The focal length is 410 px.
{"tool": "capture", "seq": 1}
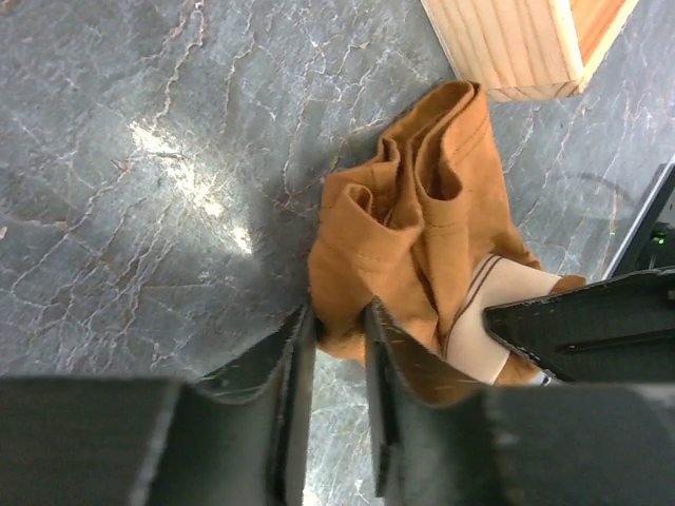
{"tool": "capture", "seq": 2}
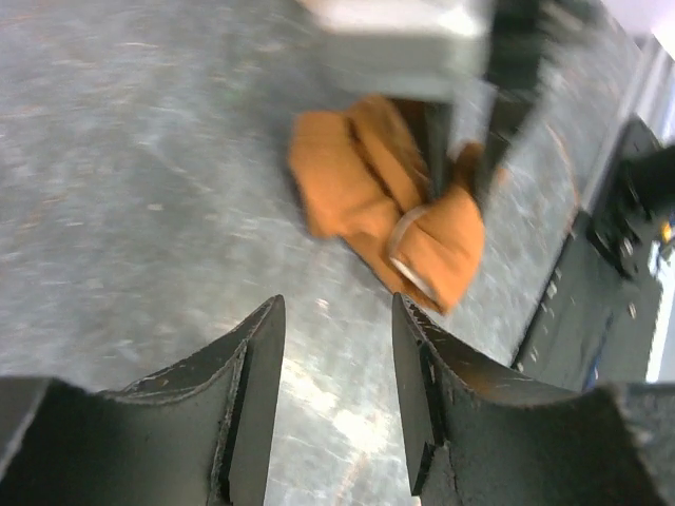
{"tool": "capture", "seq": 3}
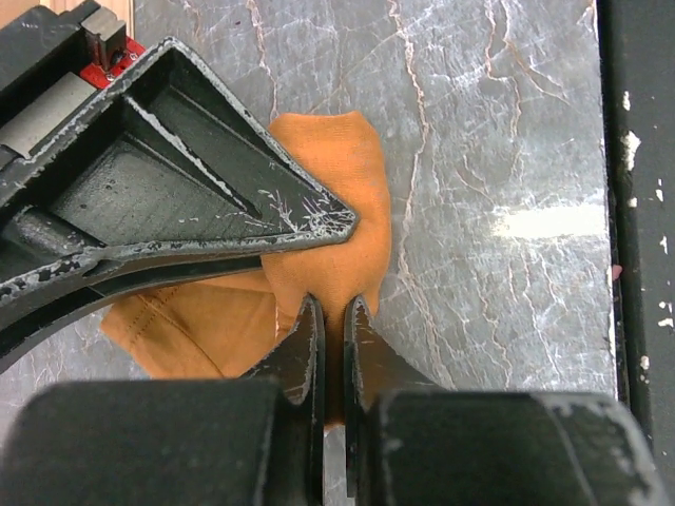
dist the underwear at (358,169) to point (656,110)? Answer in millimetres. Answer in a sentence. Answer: The vector from the underwear at (358,169) to point (656,110) has a length of 104 mm.
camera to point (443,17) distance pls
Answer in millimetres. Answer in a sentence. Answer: Seen from the camera, point (443,17) lies at a depth of 172 mm.
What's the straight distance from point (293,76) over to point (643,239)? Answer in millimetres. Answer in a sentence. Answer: As the crow flies, point (293,76) to point (643,239) is 160 mm.
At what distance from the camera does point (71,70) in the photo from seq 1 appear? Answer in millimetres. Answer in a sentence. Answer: The estimated depth of point (71,70) in the photo from seq 1 from the camera is 94 mm.
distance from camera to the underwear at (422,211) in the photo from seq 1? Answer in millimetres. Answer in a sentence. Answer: The underwear at (422,211) in the photo from seq 1 has a depth from the camera of 150 mm.
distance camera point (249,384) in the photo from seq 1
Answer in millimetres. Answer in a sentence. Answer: Point (249,384) in the photo from seq 1 lies at roughly 75 mm from the camera.
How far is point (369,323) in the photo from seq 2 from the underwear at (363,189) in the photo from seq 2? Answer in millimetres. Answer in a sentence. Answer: distance from point (369,323) in the photo from seq 2 to the underwear at (363,189) in the photo from seq 2 is roughly 76 mm
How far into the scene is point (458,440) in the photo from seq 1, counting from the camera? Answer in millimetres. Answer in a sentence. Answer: The depth of point (458,440) in the photo from seq 1 is 47 mm.
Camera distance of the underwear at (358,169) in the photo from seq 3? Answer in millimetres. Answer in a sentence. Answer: The camera is separated from the underwear at (358,169) in the photo from seq 3 by 154 mm.
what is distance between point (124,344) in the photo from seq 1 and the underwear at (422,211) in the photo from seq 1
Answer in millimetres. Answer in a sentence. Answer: A straight line from point (124,344) in the photo from seq 1 to the underwear at (422,211) in the photo from seq 1 would be 105 mm long.
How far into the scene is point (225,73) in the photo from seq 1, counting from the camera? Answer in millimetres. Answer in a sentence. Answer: By my estimate, point (225,73) in the photo from seq 1 is 116 mm from the camera.
